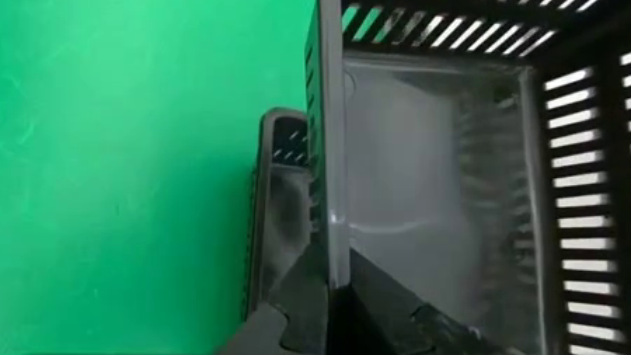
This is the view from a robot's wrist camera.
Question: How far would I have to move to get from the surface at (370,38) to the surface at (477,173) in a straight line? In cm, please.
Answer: Approx. 5.9 cm.

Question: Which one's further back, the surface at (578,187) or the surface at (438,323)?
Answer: The surface at (578,187).

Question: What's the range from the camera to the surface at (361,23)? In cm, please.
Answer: Approx. 14.3 cm.

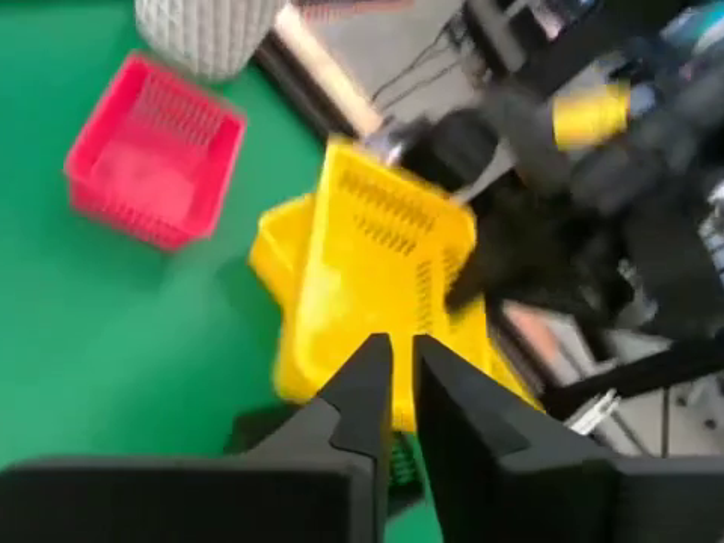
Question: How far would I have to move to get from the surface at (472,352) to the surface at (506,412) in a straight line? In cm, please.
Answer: Approx. 23.0 cm.

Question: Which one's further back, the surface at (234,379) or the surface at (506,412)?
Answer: The surface at (234,379).

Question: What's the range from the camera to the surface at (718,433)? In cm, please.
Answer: Approx. 351.2 cm.

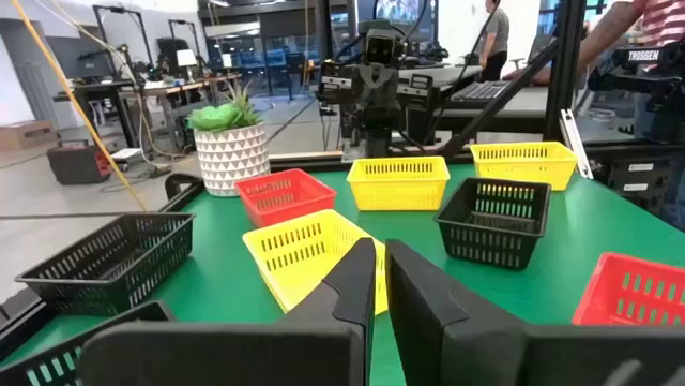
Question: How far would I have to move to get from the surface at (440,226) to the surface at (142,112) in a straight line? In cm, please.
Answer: Approx. 497.9 cm.

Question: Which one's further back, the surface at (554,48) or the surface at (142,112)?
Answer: The surface at (142,112).

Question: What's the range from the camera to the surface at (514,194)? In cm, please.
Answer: Approx. 48.3 cm.

